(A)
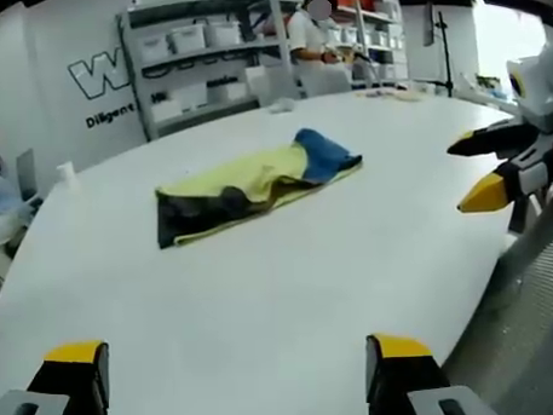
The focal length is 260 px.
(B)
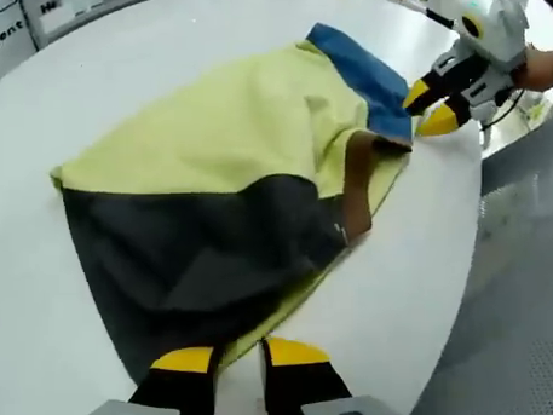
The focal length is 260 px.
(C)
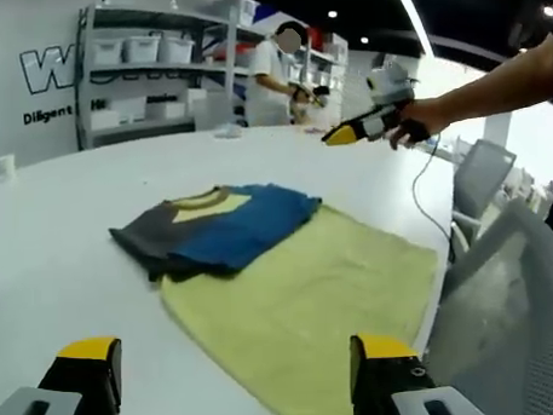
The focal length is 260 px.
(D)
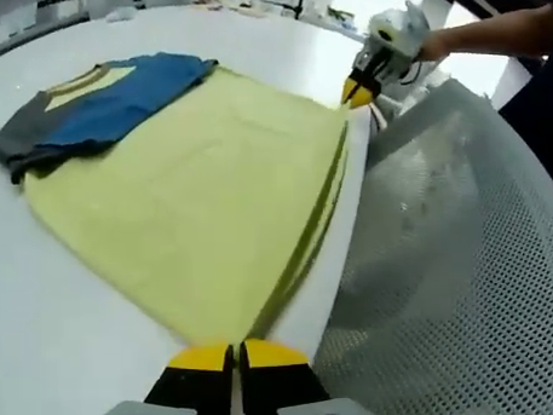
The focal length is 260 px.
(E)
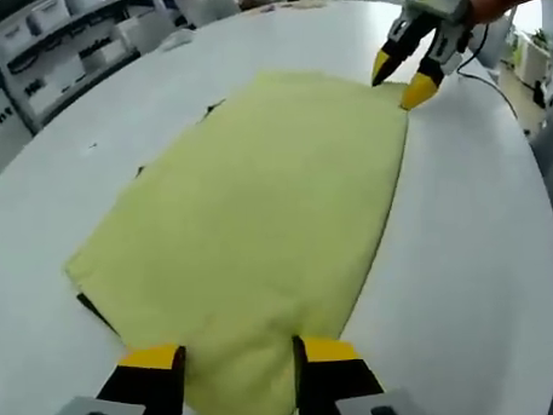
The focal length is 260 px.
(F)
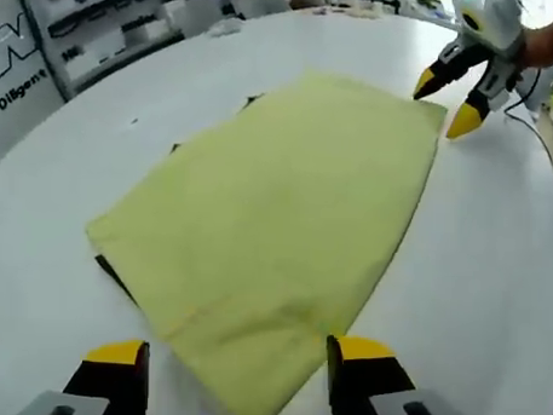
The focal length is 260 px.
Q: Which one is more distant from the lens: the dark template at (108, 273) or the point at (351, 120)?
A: the point at (351, 120)
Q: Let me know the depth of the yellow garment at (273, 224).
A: about 0.171 metres
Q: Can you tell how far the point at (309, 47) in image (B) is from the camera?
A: about 0.293 metres
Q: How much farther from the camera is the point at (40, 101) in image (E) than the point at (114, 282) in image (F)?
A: 0.980 metres
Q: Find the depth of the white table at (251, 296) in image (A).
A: about 0.241 metres
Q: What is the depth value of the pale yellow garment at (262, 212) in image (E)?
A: about 0.172 metres
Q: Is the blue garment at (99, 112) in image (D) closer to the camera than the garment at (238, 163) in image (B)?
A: no
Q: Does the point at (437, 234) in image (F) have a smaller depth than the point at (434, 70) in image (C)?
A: yes
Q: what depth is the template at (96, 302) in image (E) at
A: about 0.136 metres
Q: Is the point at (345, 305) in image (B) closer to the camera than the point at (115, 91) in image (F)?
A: yes
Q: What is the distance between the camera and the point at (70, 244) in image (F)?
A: about 0.179 metres
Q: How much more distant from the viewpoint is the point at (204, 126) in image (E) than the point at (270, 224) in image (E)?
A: about 0.105 metres
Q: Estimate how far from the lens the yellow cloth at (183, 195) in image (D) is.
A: about 0.188 metres
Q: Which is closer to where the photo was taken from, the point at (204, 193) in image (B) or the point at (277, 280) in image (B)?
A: the point at (277, 280) in image (B)
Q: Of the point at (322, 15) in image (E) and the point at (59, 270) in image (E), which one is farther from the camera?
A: the point at (322, 15) in image (E)
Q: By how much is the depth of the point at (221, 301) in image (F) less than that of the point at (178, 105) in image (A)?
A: 1.888 metres
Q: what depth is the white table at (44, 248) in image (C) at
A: about 0.259 metres
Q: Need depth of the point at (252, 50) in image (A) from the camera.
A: about 2.772 metres
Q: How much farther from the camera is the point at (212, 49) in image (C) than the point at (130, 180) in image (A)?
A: 2.263 metres
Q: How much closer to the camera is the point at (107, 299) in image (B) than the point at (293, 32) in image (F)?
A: 0.549 metres
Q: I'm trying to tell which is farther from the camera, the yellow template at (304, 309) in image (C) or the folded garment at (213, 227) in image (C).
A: the folded garment
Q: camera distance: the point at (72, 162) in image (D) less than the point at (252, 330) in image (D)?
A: no
